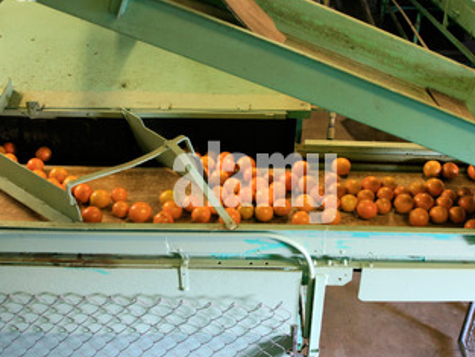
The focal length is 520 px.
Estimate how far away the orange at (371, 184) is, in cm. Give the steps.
Edges: (361, 184), (382, 184)
Real size ≈ 12.4 cm
Size in the image = 382 − 361 = 21 px
Depth = focal length × real size / size in the image = 520 × 12.4 / 21 = 307.0 cm
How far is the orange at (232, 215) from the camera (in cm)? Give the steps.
Edges: (229, 207), (240, 222)
Real size ≈ 10.9 cm
Size in the image = √((240 − 229)² + (222 − 207)²) = 19 px
Depth = focal length × real size / size in the image = 520 × 10.9 / 19 = 298.3 cm
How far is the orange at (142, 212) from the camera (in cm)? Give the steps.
Edges: (129, 212), (152, 212)
Real size ≈ 13.6 cm
Size in the image = 152 − 129 = 23 px
Depth = focal length × real size / size in the image = 520 × 13.6 / 23 = 307.5 cm
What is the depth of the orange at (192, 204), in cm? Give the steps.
Edges: (182, 207), (200, 197)
Real size ≈ 11.8 cm
Size in the image = √((200 − 182)² + (207 − 197)²) = 21 px
Depth = focal length × real size / size in the image = 520 × 11.8 / 21 = 292.2 cm
